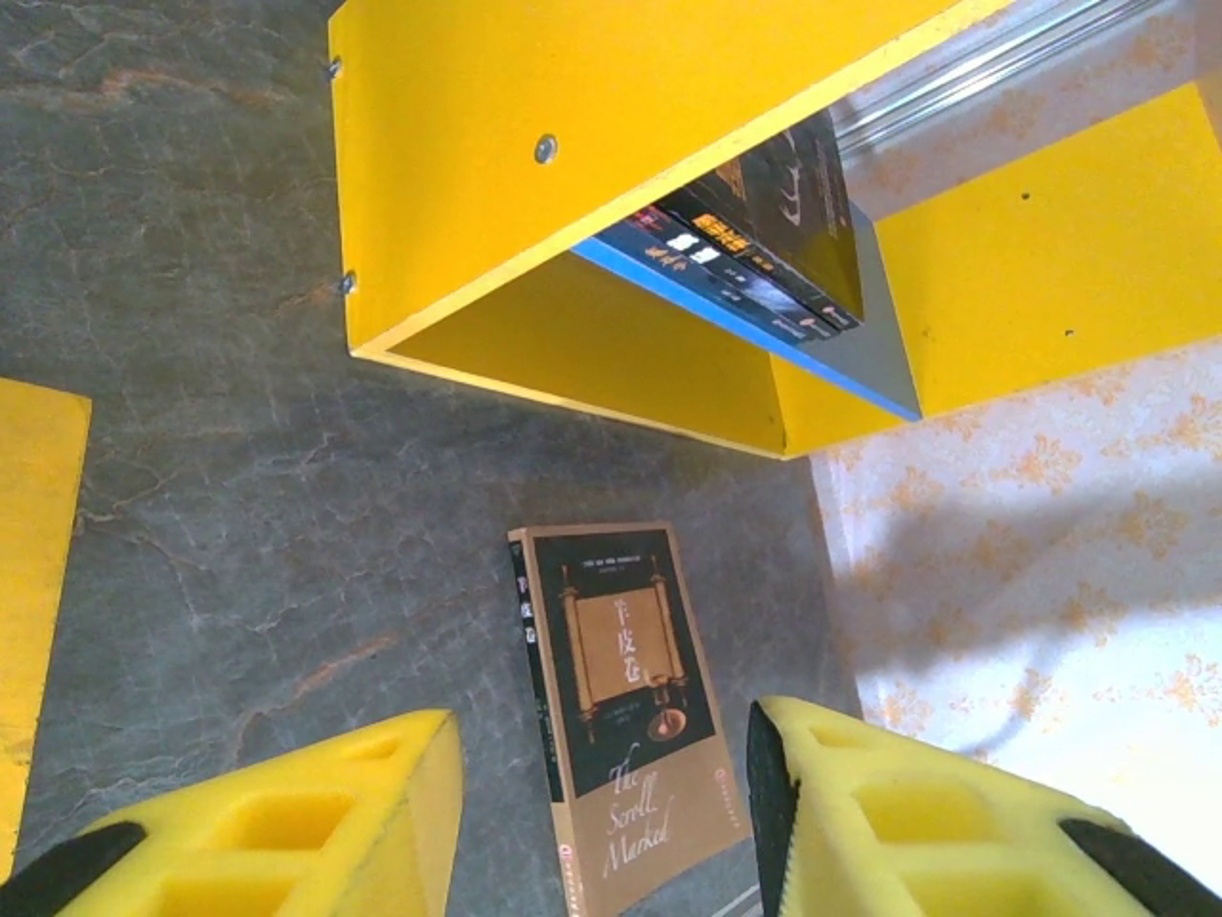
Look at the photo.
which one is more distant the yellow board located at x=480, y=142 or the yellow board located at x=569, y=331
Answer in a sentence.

Between the yellow board located at x=480, y=142 and the yellow board located at x=569, y=331, the object deeper in the scene is the yellow board located at x=569, y=331.

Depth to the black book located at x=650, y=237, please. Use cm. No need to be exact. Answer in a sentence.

From the lens, the black book located at x=650, y=237 is about 30 cm away.

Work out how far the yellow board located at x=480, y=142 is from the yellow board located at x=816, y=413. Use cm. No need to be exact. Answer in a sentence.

Between the yellow board located at x=480, y=142 and the yellow board located at x=816, y=413, the distance is 51 cm.

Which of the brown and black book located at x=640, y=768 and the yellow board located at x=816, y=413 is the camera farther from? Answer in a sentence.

Of the brown and black book located at x=640, y=768 and the yellow board located at x=816, y=413, the more distant from the viewpoint is the yellow board.

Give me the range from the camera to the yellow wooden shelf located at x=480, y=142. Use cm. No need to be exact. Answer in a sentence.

Looking through the camera, the yellow wooden shelf located at x=480, y=142 is about 32 cm away.

